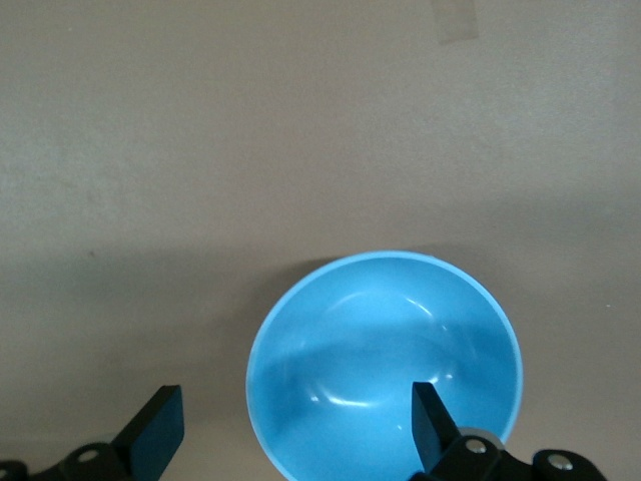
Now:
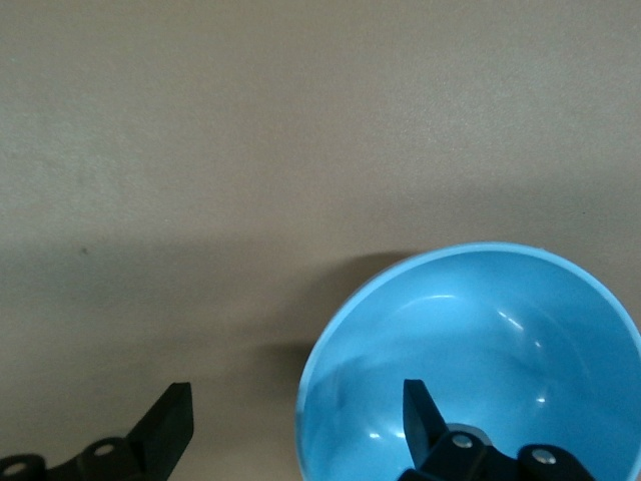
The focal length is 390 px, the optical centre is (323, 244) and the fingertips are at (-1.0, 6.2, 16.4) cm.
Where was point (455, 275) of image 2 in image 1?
[376, 274]
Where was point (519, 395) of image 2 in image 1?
[431, 372]
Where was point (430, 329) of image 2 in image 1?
[360, 318]
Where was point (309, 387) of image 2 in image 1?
[257, 369]
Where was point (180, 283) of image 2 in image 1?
[168, 280]
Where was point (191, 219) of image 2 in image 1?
[177, 229]
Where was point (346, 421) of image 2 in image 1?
[297, 394]
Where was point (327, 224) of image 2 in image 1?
[284, 234]
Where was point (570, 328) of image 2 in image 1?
[464, 320]
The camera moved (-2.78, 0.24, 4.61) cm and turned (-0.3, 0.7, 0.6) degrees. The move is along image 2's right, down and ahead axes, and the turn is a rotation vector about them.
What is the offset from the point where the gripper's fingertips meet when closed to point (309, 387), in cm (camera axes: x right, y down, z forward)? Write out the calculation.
In image 1: (257, 369)
Lens distortion: small
Without the rotation = (257, 369) rotated by (0.3, -0.7, -0.6) degrees = (254, 368)
Shift in x = 254 − 309 = -55 px
Pixels from centre = 254 − 323 = -69 px
Depth = (focal length × move right − pixels from centre × move ahead) / shift = (390 × (-2.78) − (-69) × 4.61) / (-55) = (-1084.2 − (-318.09)) / (-55) = -766.11 / (-55) = 13.9 cm
Right of the camera = (x − centre x) × depth / focal length = (309 − 323) × 13.9 / 390 = -0.5 cm
Down from the camera = (y − centre y) × depth / focal length = (387 − 244) × 13.9 / 390 = 5.1 cm
From the fingertips = (right, down, depth) − fingertips = (-0.5, 5.1, 13.9) − (-1.0, 6.2, 16.4) = (0.5, -1.1, -2.5) cm
Between the fingers? maybe
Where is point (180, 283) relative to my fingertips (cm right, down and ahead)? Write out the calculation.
In image 1: (168, 280)
Lens distortion: small, but there's too little parallax to triangulate reliably
Estimated depth ≈ 18.6 cm
Right of the camera = (x − centre x) × depth / focal length = (180 − 323) × 18.6 / 390 = -6.8 cm
Down from the camera = (y − centre y) × depth / focal length = (283 − 244) × 18.6 / 390 = 1.9 cm
From the fingertips = (right, down, depth) − fingertips = (-6.8, 1.9, 18.6) − (-1.0, 6.2, 16.4) = (-5.8, -4.3, 2.2) cm
Between the fingers? no
